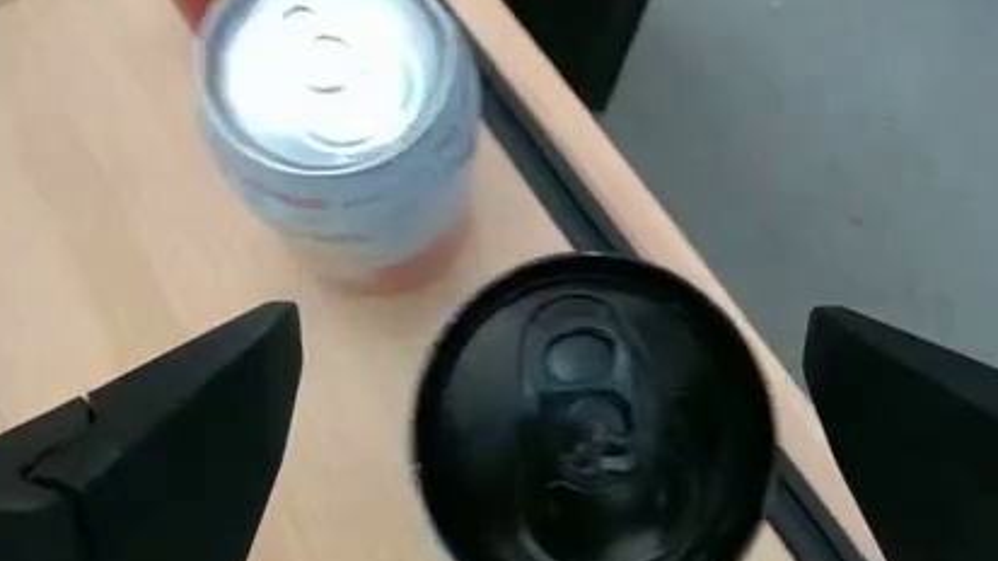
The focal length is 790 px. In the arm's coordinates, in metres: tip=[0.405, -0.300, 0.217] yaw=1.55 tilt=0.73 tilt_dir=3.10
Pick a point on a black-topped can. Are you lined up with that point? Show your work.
Black-topped can: at (595, 438)
Going straight down, the gripper lands at: (553, 355)
Offset right in the image ~ 0.006 m
Offset up in the image ~ -0.013 m
Image right, in the arm's axes = (cos(yaw), sin(yaw)) = (cos(1.55), sin(1.55)) = (0.021, 1.000)
Image up, in the arm's axes = (-sin(yaw), cos(yaw)) = (-1.000, 0.021)
Move = offset right * image right + offset up * image up = 0.006 * (0.021, 1.000) + (-0.013) * (-1.000, 0.021) = (0.013, 0.006) m
Goal = tip + move = (0.405, -0.300) + (0.013, 0.006) = (0.418, -0.294) m
Length of the move = sqrt(0.013**2 + 0.006**2) = 0.014 m
Lined up (within 0.02 m)? 0.014 < 0.02, so yes
